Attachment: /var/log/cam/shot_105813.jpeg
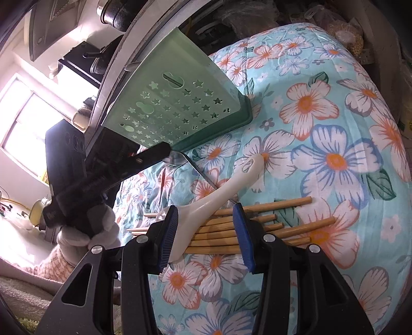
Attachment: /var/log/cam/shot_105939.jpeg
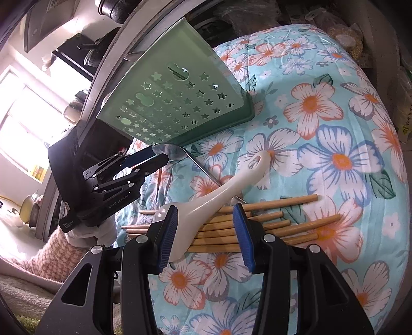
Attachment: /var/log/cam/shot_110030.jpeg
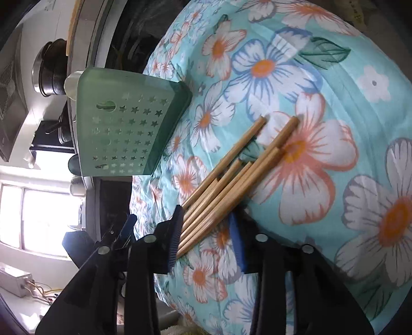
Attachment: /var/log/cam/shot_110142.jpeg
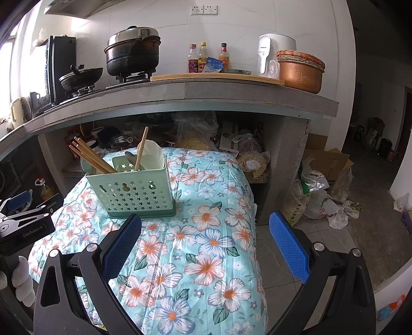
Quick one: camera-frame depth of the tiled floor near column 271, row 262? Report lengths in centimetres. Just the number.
68.5
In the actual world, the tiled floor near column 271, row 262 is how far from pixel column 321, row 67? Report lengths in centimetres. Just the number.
93.5
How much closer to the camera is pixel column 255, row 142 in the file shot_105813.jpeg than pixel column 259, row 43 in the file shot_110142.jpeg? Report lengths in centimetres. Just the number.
43.7
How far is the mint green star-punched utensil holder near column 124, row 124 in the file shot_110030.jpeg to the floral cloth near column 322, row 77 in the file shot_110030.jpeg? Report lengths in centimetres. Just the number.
21.1
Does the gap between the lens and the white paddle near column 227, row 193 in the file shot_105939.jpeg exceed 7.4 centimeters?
Yes
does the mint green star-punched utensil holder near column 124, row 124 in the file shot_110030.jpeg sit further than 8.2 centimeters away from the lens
Yes
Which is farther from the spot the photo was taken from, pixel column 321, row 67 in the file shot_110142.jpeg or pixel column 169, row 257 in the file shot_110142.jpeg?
pixel column 321, row 67 in the file shot_110142.jpeg
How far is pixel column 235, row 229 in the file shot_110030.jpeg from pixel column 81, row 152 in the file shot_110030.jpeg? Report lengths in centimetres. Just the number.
22.8
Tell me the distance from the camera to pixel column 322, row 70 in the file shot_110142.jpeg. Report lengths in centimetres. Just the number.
38.6
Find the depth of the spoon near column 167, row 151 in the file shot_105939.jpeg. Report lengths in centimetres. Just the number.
23.8
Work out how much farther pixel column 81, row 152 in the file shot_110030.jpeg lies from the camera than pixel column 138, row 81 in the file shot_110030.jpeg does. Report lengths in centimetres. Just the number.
2.8
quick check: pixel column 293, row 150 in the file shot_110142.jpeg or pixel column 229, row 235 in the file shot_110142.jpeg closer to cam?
pixel column 229, row 235 in the file shot_110142.jpeg
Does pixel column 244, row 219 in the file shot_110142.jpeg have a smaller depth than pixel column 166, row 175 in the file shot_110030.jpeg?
No
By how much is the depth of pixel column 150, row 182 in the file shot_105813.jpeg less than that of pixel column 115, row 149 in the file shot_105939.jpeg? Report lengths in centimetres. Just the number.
105.6
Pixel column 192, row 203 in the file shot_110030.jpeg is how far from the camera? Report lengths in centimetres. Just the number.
15.2
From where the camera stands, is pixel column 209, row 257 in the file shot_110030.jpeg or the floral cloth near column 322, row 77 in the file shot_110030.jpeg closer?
floral cloth near column 322, row 77 in the file shot_110030.jpeg
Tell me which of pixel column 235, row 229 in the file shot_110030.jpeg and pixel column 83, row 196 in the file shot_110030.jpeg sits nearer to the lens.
pixel column 235, row 229 in the file shot_110030.jpeg
